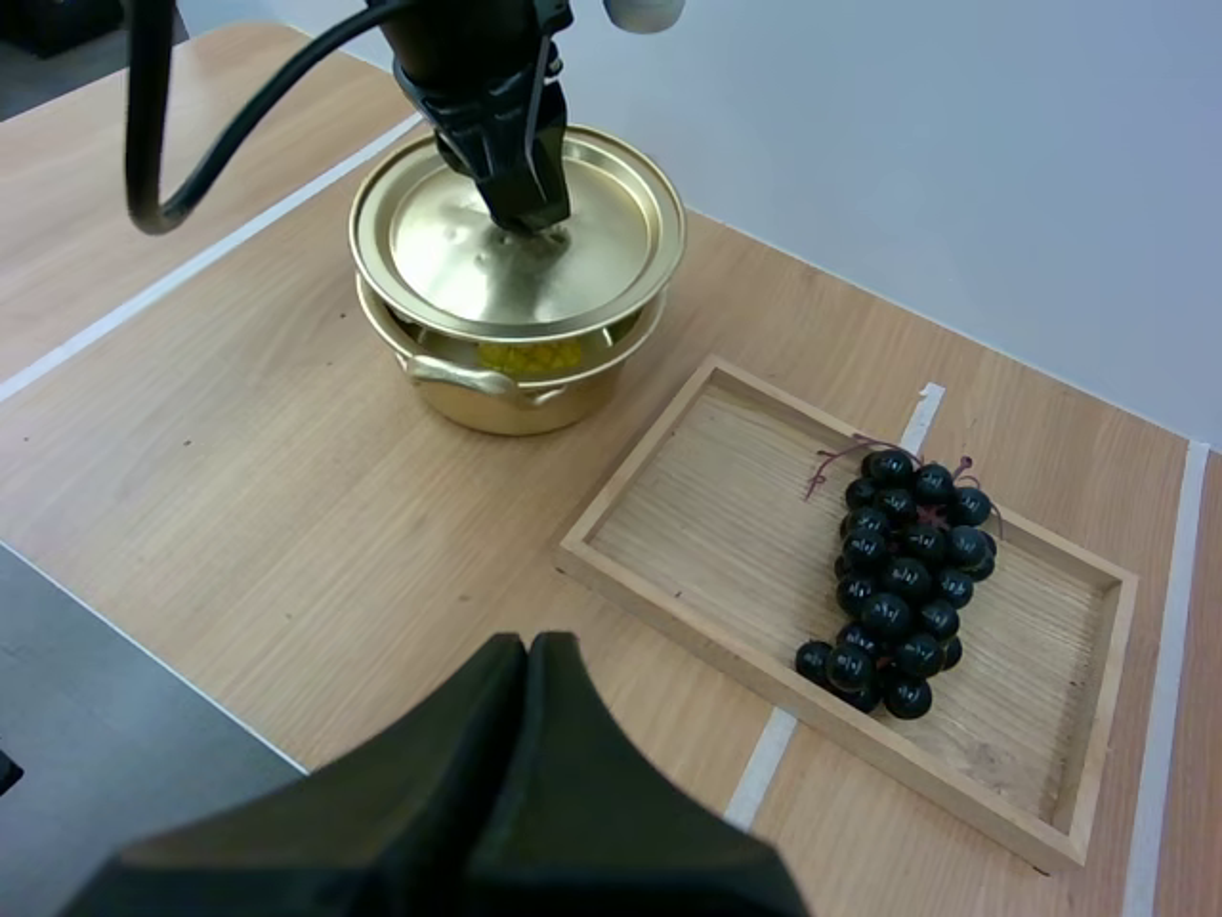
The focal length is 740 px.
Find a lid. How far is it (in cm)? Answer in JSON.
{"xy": [478, 281], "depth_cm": 35.0}
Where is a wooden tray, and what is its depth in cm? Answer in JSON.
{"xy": [701, 535], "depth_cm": 39.0}
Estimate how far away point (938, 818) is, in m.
0.329
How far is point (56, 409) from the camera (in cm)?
40.1
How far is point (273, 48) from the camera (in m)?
0.626
